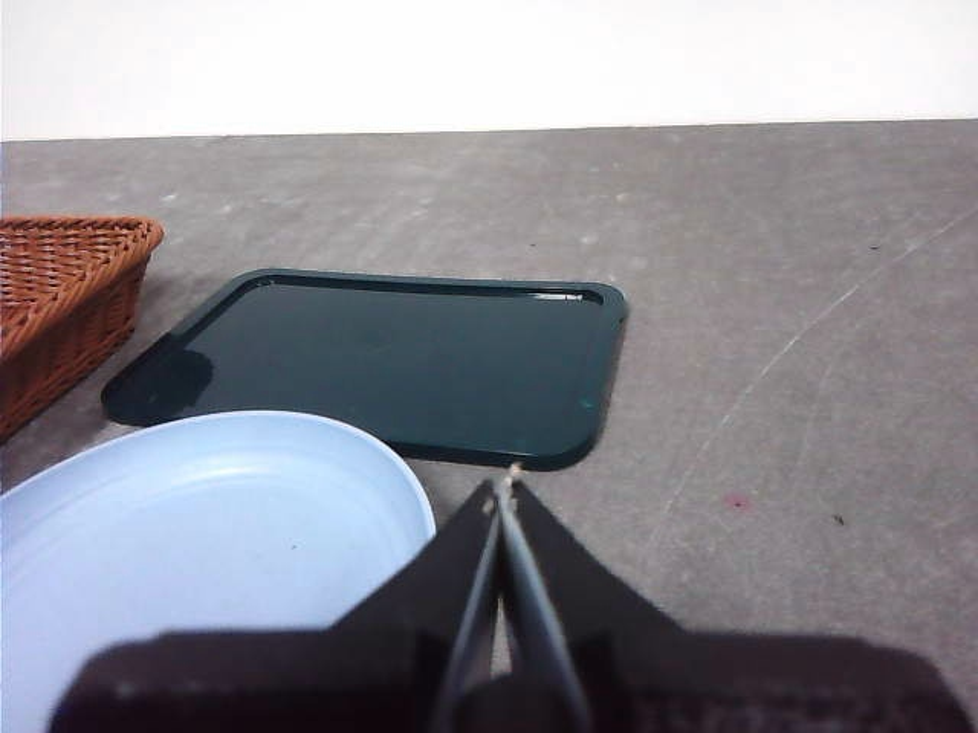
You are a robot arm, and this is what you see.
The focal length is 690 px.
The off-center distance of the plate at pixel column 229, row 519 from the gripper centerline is 12 centimeters to the left.
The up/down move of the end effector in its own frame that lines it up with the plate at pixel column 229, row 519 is 10 centimeters down.
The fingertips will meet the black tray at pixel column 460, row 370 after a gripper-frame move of 2 centimeters to the left, 6 centimeters down and 22 centimeters forward.
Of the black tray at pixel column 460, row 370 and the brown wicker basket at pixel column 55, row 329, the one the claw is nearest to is the black tray.
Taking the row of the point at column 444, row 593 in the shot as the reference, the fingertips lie above it.
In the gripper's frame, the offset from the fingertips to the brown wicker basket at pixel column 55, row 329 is 22 centimeters to the left, 4 centimeters down and 22 centimeters forward.
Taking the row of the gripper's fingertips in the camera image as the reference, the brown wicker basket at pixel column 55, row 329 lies above it.
